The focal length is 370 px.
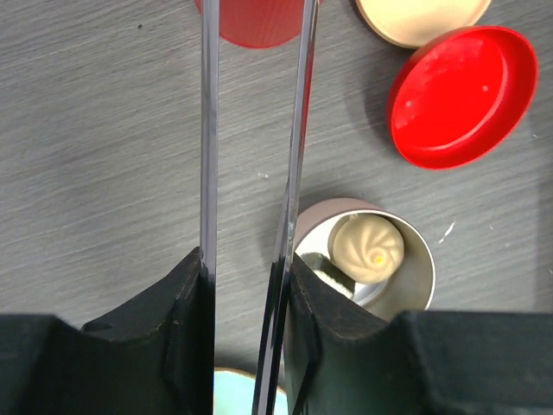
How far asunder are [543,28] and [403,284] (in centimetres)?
24.5

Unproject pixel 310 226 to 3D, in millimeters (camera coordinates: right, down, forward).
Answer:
(26, 15, 294)

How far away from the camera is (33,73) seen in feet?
0.936

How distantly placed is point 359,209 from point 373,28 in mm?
145

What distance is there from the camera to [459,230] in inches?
14.05

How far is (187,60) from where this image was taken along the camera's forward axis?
29.9 cm

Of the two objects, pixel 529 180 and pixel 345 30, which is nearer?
pixel 345 30

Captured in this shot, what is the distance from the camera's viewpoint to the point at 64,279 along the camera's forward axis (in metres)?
0.320

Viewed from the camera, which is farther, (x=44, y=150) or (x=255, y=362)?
(x=255, y=362)

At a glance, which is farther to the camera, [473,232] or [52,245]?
[473,232]

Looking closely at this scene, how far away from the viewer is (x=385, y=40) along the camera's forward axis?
0.315 m

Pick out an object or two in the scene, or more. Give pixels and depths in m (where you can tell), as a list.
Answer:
- steel lunch box (422, 276): 0.305 m
- beige bun (368, 249): 0.307 m
- red cup (253, 22)

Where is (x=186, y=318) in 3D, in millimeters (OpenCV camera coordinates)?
(-19, 24, 78)

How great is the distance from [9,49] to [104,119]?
90 mm

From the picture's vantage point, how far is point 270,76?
0.309 meters

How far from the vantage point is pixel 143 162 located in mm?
310

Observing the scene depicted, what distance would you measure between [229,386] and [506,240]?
0.966ft

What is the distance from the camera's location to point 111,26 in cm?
28.7
